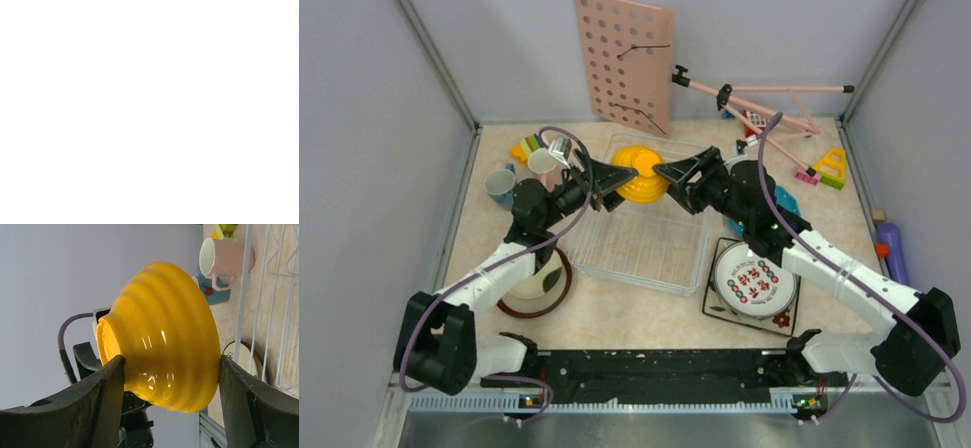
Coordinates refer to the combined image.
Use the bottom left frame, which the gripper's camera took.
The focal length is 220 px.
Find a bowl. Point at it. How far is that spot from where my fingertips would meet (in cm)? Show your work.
Where the fingertips would meet: pixel (174, 359), depth: about 14.9 cm
Bowl: pixel (162, 323), depth: about 13.1 cm
Ahead = object depth - fingertip depth = 13.1 - 14.9 = -1.8 cm
Right of the fingertips: about -0.6 cm
Down from the fingertips: about -2.4 cm
Distance = sqrt(ahead^2 + right^2 + down^2) = sqrt((-1.8)^2 + (-0.6)^2 + (-2.4)^2) = 3.1 cm
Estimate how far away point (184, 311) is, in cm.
13.2
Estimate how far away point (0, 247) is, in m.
0.633
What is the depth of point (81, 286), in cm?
70.1
